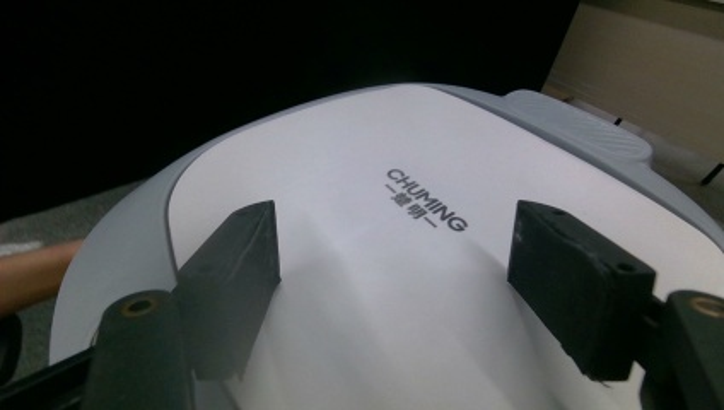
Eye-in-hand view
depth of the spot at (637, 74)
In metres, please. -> 1.33
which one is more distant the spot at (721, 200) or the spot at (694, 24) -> spot at (721, 200)
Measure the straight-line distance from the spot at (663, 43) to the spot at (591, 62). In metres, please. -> 0.23
